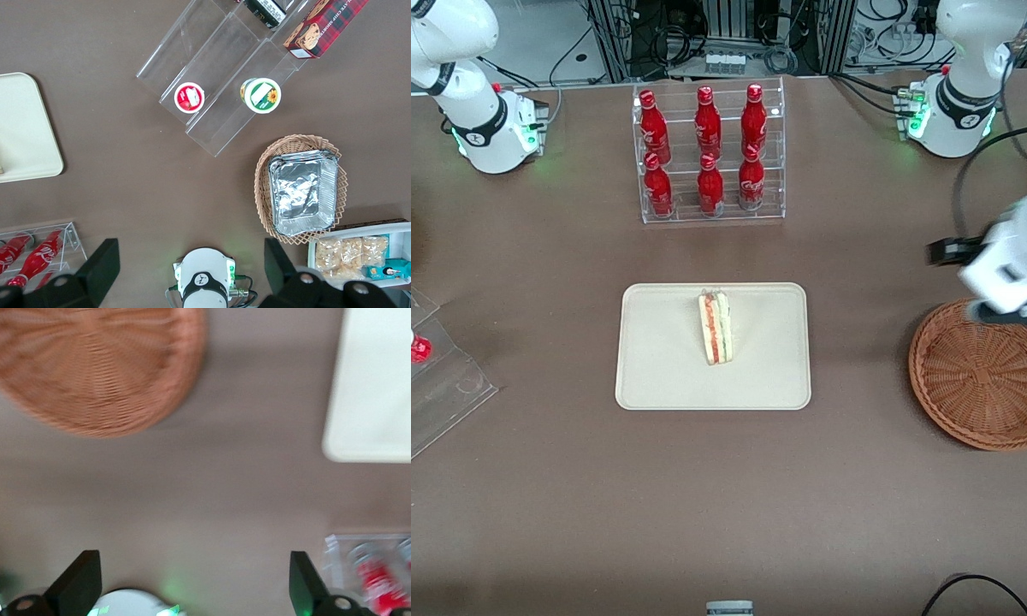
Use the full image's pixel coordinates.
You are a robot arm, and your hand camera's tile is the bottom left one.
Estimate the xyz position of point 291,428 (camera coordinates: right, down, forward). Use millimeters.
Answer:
(132, -51, 483)

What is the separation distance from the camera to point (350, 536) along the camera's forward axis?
57.5 cm

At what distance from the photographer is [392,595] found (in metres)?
0.476

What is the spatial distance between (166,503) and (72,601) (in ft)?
1.464

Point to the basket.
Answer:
[88,336]

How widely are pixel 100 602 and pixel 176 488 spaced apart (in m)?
0.311

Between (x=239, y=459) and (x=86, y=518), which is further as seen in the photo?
(x=86, y=518)

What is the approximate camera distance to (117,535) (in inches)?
24.16

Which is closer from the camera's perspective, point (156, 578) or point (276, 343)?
point (276, 343)

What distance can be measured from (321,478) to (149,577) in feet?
1.297

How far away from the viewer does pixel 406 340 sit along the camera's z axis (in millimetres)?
407

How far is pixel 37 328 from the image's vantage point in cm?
42.7

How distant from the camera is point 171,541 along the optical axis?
61.3cm

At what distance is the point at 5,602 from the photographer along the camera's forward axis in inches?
28.66

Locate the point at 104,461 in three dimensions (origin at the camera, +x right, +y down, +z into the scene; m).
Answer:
(-0.166, -0.001, 0.536)

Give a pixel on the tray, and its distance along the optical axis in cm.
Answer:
(386, 381), 43.5 cm

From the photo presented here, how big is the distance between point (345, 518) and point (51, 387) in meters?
0.518

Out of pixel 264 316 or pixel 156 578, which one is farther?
pixel 156 578

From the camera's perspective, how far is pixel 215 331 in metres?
0.422
